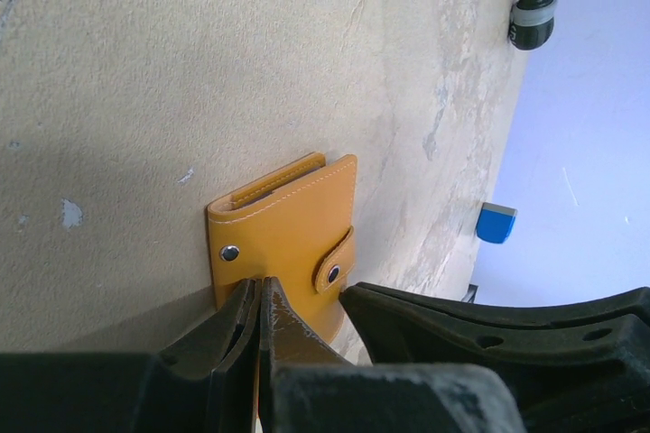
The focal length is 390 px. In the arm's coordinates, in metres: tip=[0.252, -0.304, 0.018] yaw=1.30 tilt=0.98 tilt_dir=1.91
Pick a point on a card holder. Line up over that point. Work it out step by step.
Card holder: at (282, 234)
Where the gripper would land: (237, 276)
Gap right in the picture ≈ 0.011 m
Gap up in the picture ≈ 0.018 m
Picture right, in the arm's axes = (cos(yaw), sin(yaw)) = (cos(1.30), sin(1.30)) = (0.267, 0.964)
Picture up, in the arm's axes = (-sin(yaw), cos(yaw)) = (-0.964, 0.267)
Move = gap right × picture right + gap up × picture up = 0.011 × (0.267, 0.964) + 0.018 × (-0.964, 0.267) = (-0.014, 0.015) m
New position = tip + move = (0.252, -0.304) + (-0.014, 0.015) = (0.238, -0.289) m
Distance to move = √((-0.014)² + 0.015²) = 0.021 m
Lined up already (within 0.02 m)? 0.021 ≥ 0.02, so no
